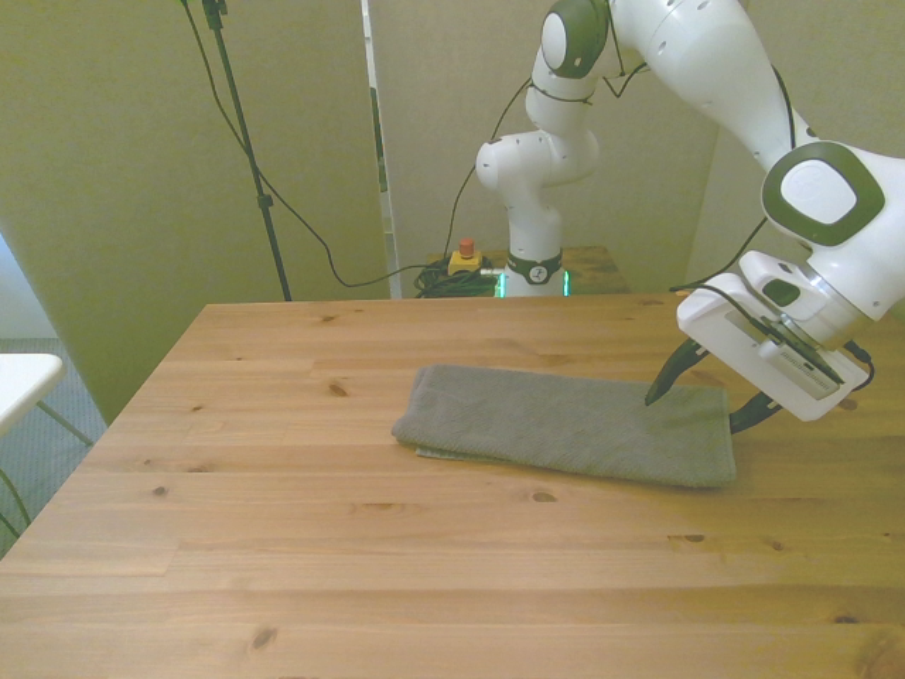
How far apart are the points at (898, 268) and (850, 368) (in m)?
0.12
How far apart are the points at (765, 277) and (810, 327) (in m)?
0.07
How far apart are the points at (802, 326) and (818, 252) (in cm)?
7.5
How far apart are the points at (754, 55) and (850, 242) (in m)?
0.25
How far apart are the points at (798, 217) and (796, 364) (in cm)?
15.5
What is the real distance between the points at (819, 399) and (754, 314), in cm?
12.6
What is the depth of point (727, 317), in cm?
57.6
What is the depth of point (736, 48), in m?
0.61
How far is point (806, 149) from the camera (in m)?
0.54
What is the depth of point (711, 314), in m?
0.58
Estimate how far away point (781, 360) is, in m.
0.59
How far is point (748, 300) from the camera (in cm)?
55.7
